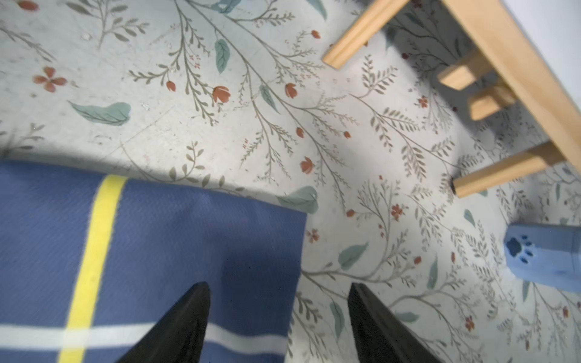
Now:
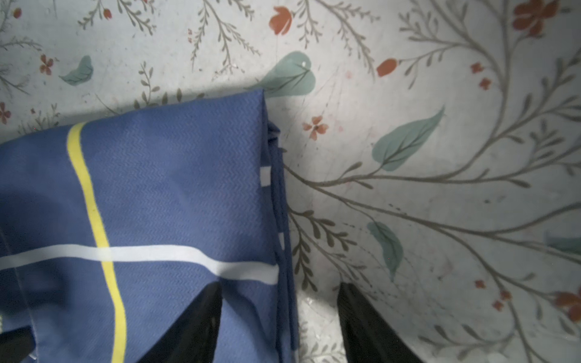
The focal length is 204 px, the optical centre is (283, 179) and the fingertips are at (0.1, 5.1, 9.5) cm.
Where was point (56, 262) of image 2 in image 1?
out of view
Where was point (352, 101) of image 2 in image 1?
[333, 225]
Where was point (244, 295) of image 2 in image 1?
out of view
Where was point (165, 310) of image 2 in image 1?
out of view
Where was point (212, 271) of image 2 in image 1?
[230, 347]
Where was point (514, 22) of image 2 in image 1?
[391, 212]
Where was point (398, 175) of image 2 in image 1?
[347, 274]
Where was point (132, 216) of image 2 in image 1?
[146, 289]
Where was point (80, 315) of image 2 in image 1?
out of view
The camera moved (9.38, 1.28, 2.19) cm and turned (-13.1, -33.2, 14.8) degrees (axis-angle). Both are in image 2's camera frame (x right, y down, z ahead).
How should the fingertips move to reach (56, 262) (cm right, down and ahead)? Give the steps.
Match in image 1: out of view, so can't triangulate
Estimated depth ~ 12.4 cm
Right of the camera ~ -13.9 cm
Down from the camera ~ 4.7 cm
From the fingertips = (right, down, depth) - fingertips = (-13.9, 4.7, 12.4) - (0.1, 5.1, 9.5) = (-14.0, -0.4, 2.9) cm
Is that point where the fingertips would close? no
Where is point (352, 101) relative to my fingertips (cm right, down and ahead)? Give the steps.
Match in image 1: (333, 225)
Lens distortion: small
Without the rotation = (333, 225) rotated by (13.1, 33.2, -14.8) degrees = (507, 146)
Shift in x = 507 - 352 = 155 px
Pixels from centre = 507 - 283 = 224 px
Depth = (focal length * move right - pixels from centre * move ahead) / shift = (204 * 9.38 - 224 * 2.19) / 155 = (1913.52 - 490.56) / 155 = 1422.96 / 155 = 9.2 cm
Right of the camera ~ 3.1 cm
Down from the camera ~ -3.3 cm
From the fingertips = (right, down, depth) - fingertips = (3.1, -3.3, 9.2) - (0.1, 5.1, 9.5) = (3.0, -8.4, -0.3) cm
Is that point where the fingertips would close? no
